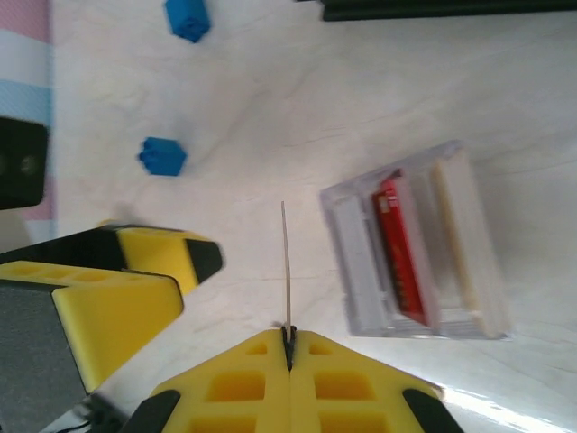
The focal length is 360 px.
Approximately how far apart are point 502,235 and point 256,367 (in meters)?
0.211

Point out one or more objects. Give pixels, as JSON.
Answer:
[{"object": "thin tan credit card", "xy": [286, 262]}, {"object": "small clear plastic case", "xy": [415, 253]}]

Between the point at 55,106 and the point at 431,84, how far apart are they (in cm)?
67.2

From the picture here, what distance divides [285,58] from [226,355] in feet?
0.989

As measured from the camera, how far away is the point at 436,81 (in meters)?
0.243

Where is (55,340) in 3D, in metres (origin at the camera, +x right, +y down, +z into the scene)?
(-0.072, 0.038, 0.110)

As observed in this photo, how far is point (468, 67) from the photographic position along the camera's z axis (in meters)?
0.230

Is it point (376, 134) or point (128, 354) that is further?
point (376, 134)

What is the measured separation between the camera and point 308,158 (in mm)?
311

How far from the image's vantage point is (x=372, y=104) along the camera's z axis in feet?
0.893

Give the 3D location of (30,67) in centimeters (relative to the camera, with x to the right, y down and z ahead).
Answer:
(-48.4, -28.7, 66.8)

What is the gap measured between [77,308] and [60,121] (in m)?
0.657

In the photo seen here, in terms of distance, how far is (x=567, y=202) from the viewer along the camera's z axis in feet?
0.665

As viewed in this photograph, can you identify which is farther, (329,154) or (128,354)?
(329,154)

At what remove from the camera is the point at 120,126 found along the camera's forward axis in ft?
1.662

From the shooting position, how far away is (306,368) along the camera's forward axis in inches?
2.75

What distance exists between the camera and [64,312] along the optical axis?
0.356 feet

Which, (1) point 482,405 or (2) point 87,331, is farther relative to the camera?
(1) point 482,405
